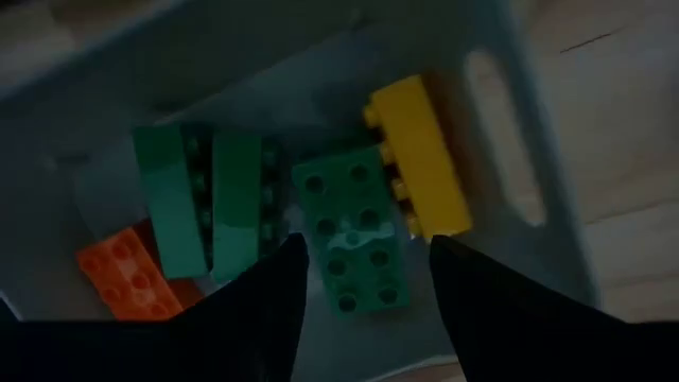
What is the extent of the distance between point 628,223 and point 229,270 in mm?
196

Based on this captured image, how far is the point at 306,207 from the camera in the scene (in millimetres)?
125

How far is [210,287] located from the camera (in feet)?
0.592

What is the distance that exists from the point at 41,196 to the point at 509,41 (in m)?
0.193

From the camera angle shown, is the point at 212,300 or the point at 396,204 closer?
the point at 212,300

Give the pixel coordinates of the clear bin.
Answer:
(530, 149)

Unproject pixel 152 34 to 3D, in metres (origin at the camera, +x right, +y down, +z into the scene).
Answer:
(-0.049, -0.041, 0.087)

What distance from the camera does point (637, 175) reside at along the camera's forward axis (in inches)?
6.60

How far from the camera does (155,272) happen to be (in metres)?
0.157

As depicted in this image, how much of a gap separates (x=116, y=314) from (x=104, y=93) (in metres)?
0.108

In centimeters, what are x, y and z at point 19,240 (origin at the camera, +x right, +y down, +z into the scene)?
(-13.5, 1.9, 14.2)

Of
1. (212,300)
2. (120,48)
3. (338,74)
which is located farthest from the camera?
(338,74)

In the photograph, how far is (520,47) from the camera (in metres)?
0.080

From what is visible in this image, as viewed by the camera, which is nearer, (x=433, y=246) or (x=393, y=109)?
(x=433, y=246)

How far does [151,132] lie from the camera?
13.2 cm

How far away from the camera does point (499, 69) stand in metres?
0.090

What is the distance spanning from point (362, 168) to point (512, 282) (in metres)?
0.065

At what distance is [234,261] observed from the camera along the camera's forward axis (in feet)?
0.470
